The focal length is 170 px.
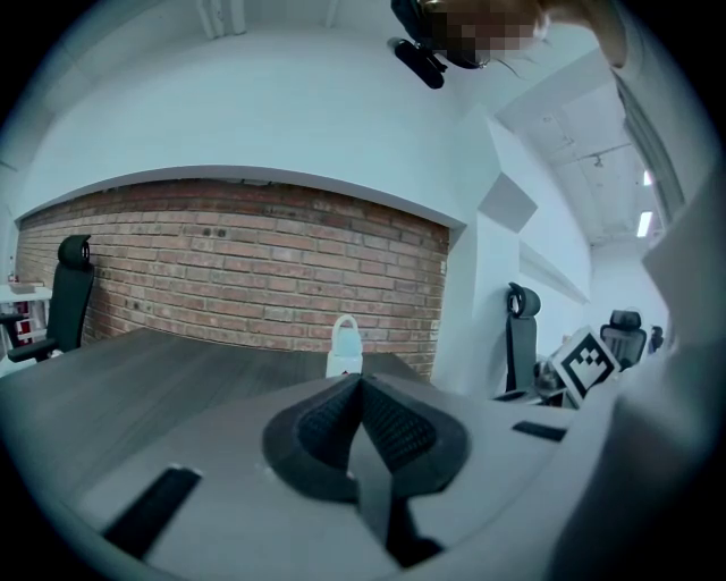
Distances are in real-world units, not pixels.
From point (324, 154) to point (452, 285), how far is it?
816 mm

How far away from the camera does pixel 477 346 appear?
0.697 m

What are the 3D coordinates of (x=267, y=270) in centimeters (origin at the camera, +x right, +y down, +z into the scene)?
(-37.7, -7.8, 61.6)

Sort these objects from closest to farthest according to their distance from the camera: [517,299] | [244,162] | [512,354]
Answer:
[244,162] < [512,354] < [517,299]

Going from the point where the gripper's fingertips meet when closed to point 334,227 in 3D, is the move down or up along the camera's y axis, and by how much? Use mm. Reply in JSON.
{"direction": "up", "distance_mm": 318}

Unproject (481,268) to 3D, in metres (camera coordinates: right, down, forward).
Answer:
(0.540, -0.101, 0.692)

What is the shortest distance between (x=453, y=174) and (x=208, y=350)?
1.314 meters

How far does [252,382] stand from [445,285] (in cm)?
92.2

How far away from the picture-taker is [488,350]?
723mm

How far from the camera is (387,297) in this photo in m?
0.768

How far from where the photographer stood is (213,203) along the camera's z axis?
53.3cm

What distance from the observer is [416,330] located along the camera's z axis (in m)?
0.822

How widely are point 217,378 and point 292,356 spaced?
27.4 cm

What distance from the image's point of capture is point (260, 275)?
609mm

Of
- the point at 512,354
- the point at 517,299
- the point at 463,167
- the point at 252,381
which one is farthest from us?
the point at 463,167

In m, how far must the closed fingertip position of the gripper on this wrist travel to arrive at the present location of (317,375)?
0.470

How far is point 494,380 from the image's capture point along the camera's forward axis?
2.484 feet

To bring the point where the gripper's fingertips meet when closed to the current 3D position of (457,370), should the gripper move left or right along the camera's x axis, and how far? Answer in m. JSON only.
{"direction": "right", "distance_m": 0.437}

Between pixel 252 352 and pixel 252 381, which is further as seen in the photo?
pixel 252 352

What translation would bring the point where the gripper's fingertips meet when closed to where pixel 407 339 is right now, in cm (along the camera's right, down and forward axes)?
(20.9, 18.9, 69.8)

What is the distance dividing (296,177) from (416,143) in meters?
0.581

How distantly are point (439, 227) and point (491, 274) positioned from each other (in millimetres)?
361

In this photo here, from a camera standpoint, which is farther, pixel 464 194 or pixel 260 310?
pixel 464 194

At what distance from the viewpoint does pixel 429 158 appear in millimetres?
666

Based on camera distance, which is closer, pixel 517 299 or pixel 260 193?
pixel 260 193

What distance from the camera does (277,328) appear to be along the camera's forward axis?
631 mm

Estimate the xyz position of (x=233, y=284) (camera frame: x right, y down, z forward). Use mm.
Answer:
(-511, -24, 576)
